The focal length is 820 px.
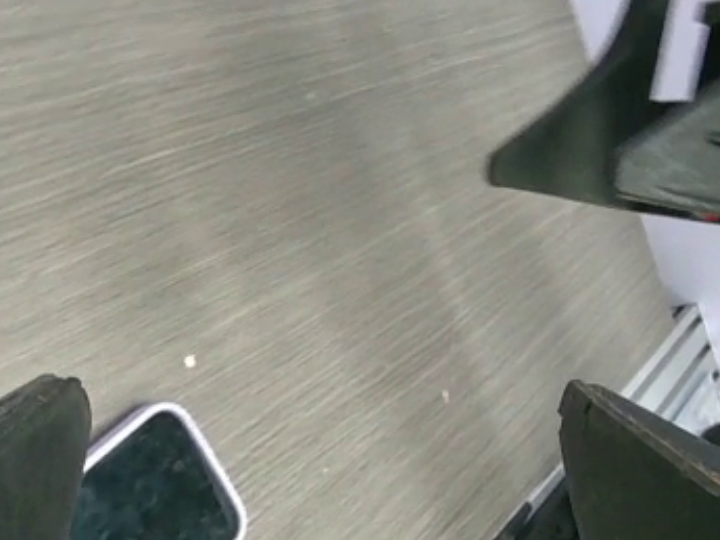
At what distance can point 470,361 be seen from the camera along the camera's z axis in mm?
522

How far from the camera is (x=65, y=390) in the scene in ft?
0.450

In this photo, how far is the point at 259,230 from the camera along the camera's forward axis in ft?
1.352

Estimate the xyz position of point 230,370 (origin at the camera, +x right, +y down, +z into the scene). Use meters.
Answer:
(-0.061, 0.047, 0.382)

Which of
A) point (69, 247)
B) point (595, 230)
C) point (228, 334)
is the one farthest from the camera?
point (595, 230)

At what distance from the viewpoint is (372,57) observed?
0.508 meters

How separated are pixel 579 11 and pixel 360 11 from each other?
1.042 feet

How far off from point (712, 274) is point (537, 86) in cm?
26.1

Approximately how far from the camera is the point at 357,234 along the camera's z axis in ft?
1.531

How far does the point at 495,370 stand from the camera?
54.2 cm

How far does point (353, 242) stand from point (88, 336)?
0.571 feet

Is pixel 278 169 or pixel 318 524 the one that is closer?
pixel 318 524

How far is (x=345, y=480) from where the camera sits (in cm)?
42.4

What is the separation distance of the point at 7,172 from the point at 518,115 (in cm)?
40.9

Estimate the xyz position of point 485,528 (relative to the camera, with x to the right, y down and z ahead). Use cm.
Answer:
(7.7, 15.9, 50.1)

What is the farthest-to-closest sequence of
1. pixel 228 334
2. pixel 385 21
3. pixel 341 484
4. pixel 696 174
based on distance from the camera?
pixel 385 21 > pixel 341 484 > pixel 228 334 > pixel 696 174

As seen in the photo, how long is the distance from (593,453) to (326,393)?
0.302 m

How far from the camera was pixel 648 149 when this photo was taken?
0.262m

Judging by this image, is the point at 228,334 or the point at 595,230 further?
the point at 595,230

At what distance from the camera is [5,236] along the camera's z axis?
314 mm

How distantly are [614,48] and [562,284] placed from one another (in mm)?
292

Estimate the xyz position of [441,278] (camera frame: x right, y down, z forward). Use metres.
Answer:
(0.051, 0.005, 0.516)
